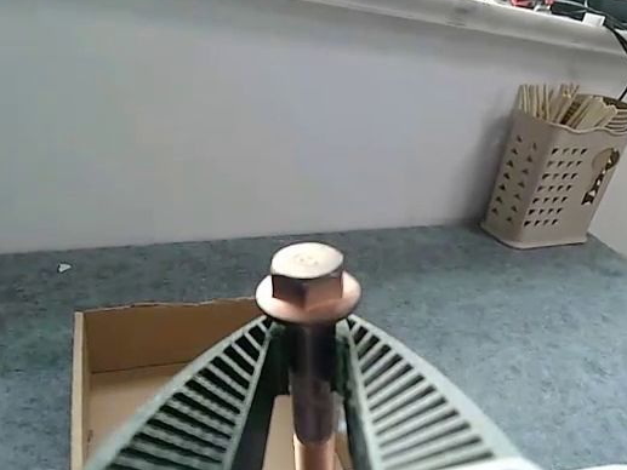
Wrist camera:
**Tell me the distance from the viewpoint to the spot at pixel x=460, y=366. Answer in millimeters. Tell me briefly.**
The camera sees the spot at pixel x=460, y=366 at a depth of 444 mm.

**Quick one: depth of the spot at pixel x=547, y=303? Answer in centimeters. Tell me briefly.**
The z-distance from the camera to the spot at pixel x=547, y=303 is 56.6 cm.

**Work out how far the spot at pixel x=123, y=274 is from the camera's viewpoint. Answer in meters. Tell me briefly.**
Relative to the camera, the spot at pixel x=123, y=274 sits at a depth of 0.479 m.

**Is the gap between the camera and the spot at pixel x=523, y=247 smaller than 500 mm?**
No.

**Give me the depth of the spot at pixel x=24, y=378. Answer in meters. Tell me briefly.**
The distance from the camera to the spot at pixel x=24, y=378 is 0.356 m.

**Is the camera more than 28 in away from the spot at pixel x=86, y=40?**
No.

